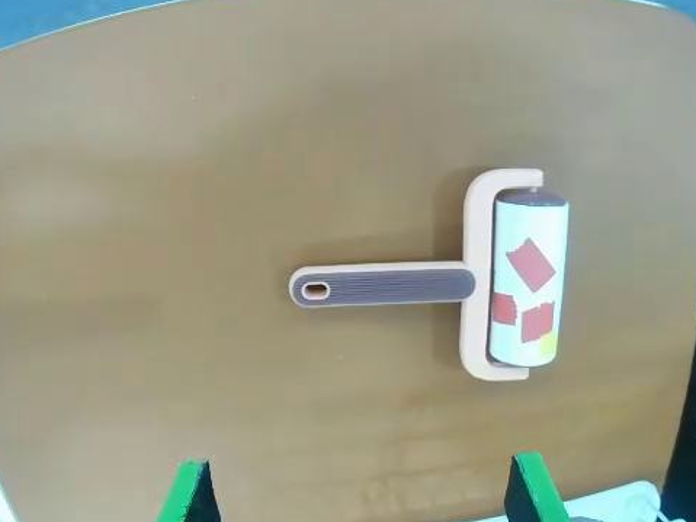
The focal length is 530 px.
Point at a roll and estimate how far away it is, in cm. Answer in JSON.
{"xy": [531, 217], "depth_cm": 29.8}
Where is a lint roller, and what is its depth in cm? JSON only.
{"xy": [507, 279], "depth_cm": 31.5}
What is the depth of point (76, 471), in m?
0.36
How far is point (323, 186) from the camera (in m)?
0.31
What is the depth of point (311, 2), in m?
0.27
